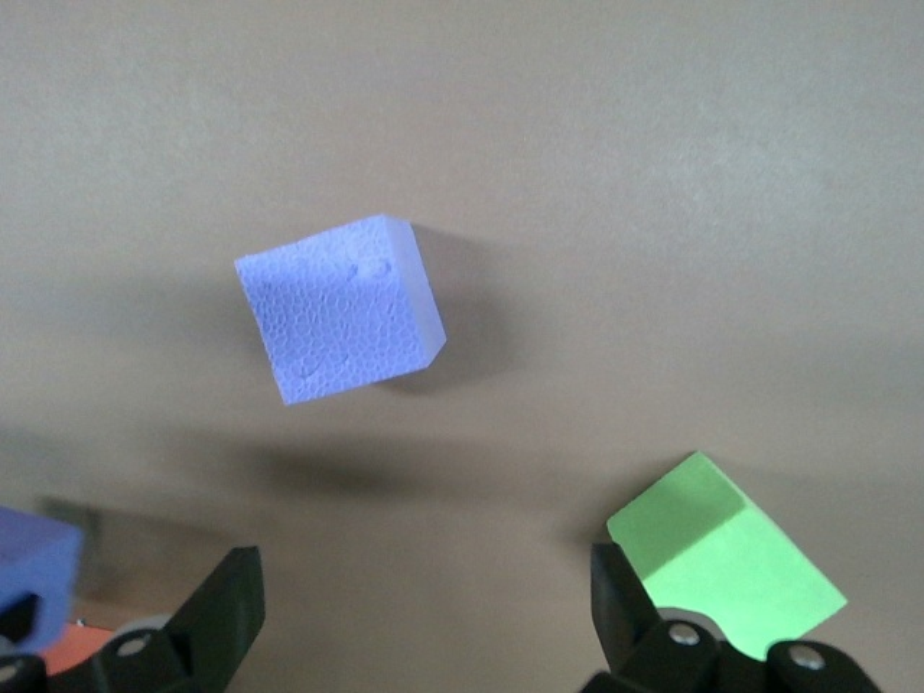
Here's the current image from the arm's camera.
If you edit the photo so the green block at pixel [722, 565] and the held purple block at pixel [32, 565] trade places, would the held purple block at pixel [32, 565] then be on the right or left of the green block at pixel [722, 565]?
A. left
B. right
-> B
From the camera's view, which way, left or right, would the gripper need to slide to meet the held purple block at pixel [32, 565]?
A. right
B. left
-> B
